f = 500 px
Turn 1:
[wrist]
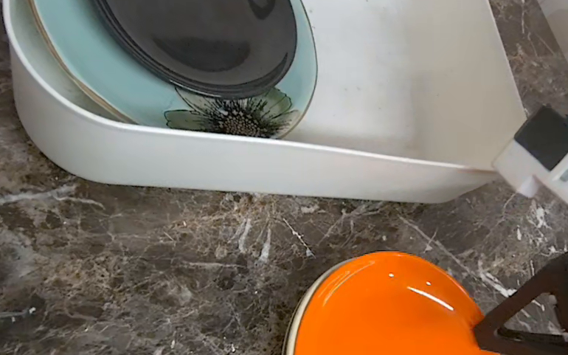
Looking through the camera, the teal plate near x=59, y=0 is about 30 cm away.
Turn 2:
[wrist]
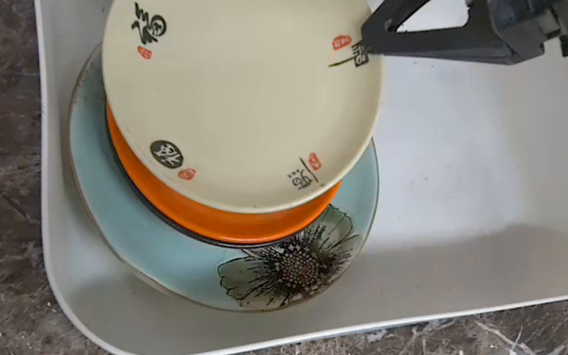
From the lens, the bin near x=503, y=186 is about 41 cm away.
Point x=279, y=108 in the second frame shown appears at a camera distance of 29 cm.
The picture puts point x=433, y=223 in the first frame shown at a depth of 42 cm.
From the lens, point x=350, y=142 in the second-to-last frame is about 40 cm away.
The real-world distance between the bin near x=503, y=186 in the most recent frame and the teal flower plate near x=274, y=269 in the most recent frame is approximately 22 cm.
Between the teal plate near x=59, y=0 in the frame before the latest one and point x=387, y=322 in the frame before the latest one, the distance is 27 cm.
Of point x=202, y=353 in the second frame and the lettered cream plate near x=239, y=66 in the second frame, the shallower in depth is point x=202, y=353 in the second frame.
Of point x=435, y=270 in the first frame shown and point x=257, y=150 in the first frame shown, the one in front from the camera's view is point x=257, y=150 in the first frame shown.
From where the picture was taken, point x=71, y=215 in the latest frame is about 28 cm away.
